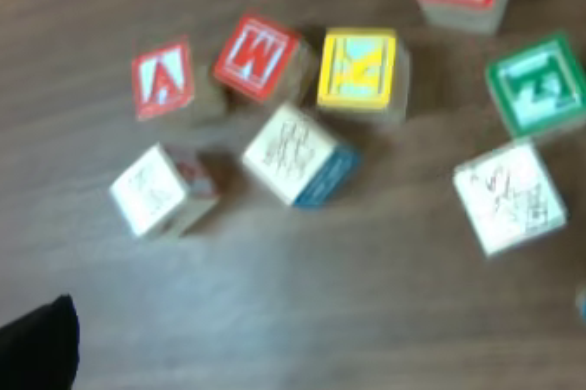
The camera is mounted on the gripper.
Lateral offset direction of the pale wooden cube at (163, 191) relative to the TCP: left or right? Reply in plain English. In the photo, the pale wooden cube at (163, 191) is found to the left of the gripper.
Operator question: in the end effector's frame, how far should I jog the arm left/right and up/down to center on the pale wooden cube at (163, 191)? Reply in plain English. The sideways and vertical offset from the gripper's axis to the pale wooden cube at (163, 191) is 8.1 cm left and 5.5 cm down.
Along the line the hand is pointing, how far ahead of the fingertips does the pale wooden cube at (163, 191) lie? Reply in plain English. The approach-axis offset between the TCP and the pale wooden cube at (163, 191) is 13.7 cm.
